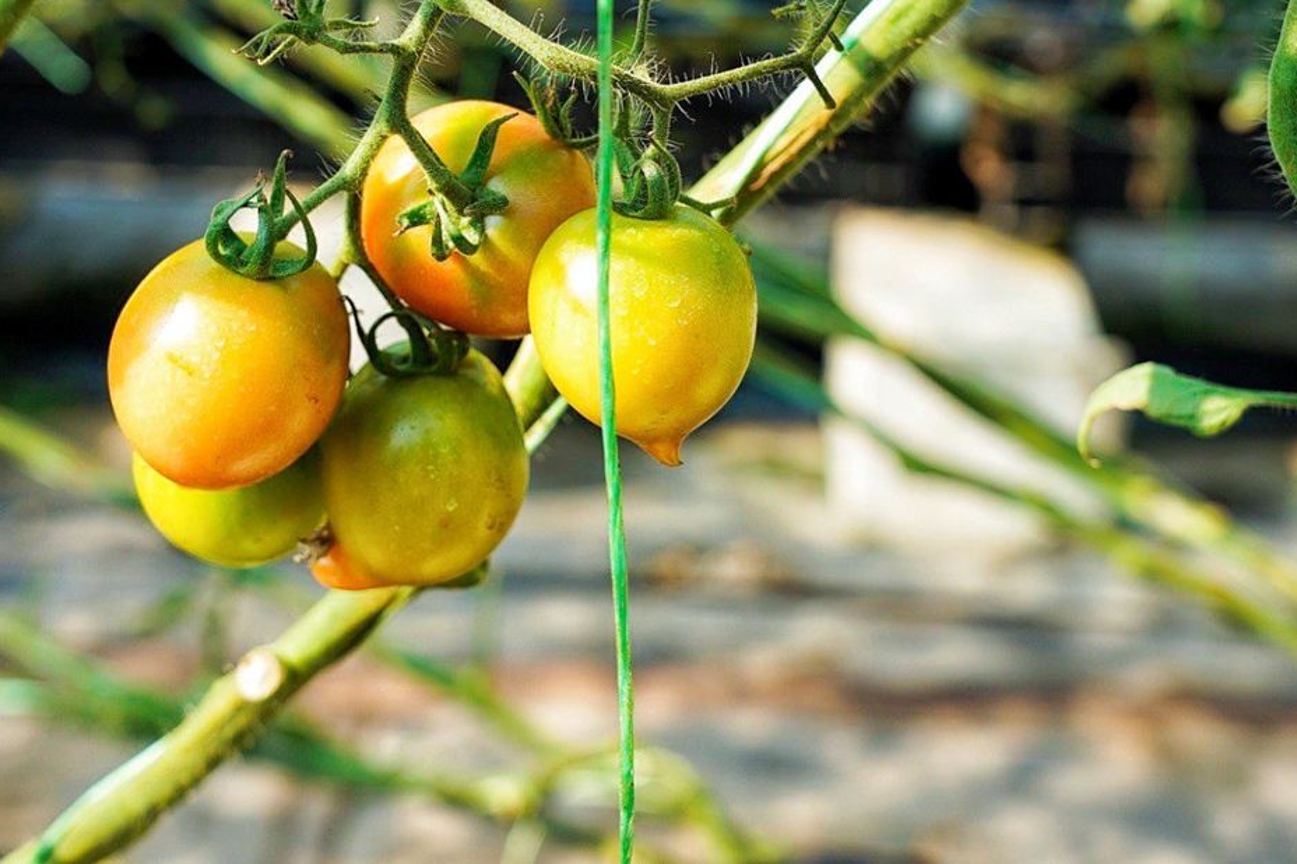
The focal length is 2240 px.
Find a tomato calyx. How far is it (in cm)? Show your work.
Location: (468, 214)
Edge pixels: (432, 259), (516, 113)
Size in the image = √((516 - 432)² + (259 - 113)²) = 168 px
Physical size ≈ 3.7 cm
Distance from the camera = focal length · physical size / size in the image = 2240 · 3.7 / 168 = 49.3 cm
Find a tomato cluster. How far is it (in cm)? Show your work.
Location: (415, 413)
Edge pixels: (139, 463), (737, 246)
Size in the image = √((737 - 139)² + (463 - 246)²) = 636 px
Physical size ≈ 14.4 cm
Distance from the camera = focal length · physical size / size in the image = 2240 · 14.4 / 636 = 50.7 cm
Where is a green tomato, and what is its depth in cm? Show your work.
Location: (422, 473)
Edge pixels: (359, 586), (485, 360)
Size in the image = √((485 - 359)² + (586 - 360)²) = 259 px
Physical size ≈ 6.0 cm
Distance from the camera = focal length · physical size / size in the image = 2240 · 6.0 / 259 = 51.9 cm
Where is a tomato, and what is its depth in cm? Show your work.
Location: (649, 322)
Edge pixels: (582, 214), (705, 420)
Size in the image = √((705 - 582)² + (420 - 214)²) = 240 px
Physical size ≈ 5.1 cm
Distance from the camera = focal length · physical size / size in the image = 2240 · 5.1 / 240 = 47.6 cm
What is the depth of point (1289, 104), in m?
0.493
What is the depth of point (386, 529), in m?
0.517
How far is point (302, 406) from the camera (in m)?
0.502
